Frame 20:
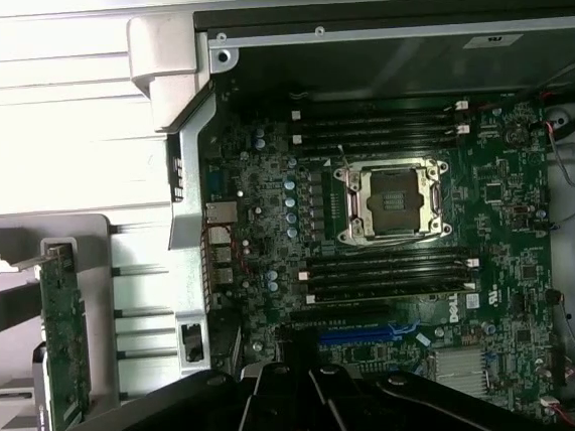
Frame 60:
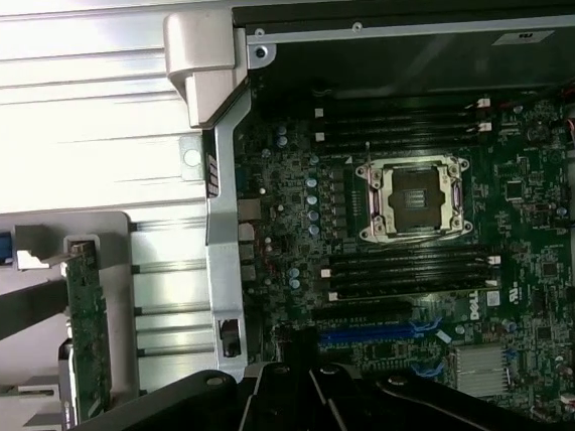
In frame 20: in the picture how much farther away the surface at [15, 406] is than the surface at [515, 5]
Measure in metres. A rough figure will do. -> 0.14
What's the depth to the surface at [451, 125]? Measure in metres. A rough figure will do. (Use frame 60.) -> 0.36
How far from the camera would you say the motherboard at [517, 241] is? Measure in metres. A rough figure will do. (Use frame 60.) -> 0.36
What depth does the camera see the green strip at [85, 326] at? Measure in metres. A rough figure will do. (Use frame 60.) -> 0.30
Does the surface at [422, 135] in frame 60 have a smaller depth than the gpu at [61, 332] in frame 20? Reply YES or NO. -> NO
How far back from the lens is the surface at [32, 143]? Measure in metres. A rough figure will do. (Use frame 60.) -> 0.36
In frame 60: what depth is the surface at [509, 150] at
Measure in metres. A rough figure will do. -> 0.36
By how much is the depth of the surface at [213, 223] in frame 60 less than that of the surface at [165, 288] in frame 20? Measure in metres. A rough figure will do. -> 0.15
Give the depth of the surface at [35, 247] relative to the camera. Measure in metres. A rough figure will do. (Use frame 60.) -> 0.34
